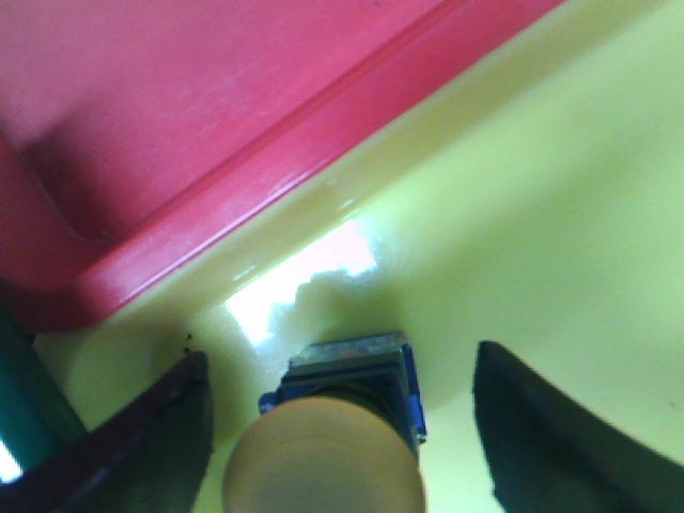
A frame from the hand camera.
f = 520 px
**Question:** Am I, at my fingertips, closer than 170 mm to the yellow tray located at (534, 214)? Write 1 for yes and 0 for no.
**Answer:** 1

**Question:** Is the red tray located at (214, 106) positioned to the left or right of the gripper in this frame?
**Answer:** left

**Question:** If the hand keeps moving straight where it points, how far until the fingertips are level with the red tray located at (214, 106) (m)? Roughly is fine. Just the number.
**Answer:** 0.06

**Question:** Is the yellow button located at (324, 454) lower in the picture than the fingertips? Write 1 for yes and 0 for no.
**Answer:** 1

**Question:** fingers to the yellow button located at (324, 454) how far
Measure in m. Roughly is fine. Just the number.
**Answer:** 0.03

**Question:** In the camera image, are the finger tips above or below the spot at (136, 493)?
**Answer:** above

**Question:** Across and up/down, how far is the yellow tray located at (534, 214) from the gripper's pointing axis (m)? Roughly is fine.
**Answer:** right 0.05, up 0.03

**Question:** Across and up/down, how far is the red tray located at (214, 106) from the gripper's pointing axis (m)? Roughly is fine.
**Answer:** left 0.04, up 0.05

